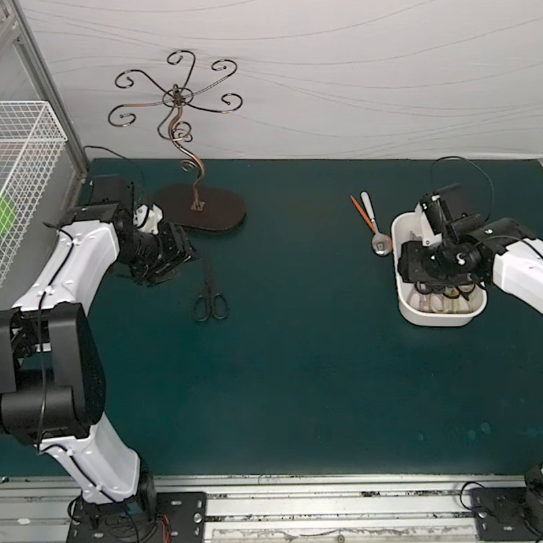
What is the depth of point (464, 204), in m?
0.696
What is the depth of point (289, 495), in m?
0.787
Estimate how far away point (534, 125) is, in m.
1.194
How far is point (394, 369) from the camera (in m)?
0.926
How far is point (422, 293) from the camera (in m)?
0.988
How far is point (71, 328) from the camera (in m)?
0.475
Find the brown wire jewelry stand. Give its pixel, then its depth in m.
(214, 210), 1.144 m
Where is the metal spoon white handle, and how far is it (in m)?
(382, 243), 1.081 m
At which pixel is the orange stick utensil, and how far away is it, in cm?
(359, 208), 115.2 cm
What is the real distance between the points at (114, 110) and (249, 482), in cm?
66.3
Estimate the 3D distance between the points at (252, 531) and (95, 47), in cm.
92.1
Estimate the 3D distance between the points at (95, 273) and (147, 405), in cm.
35.6
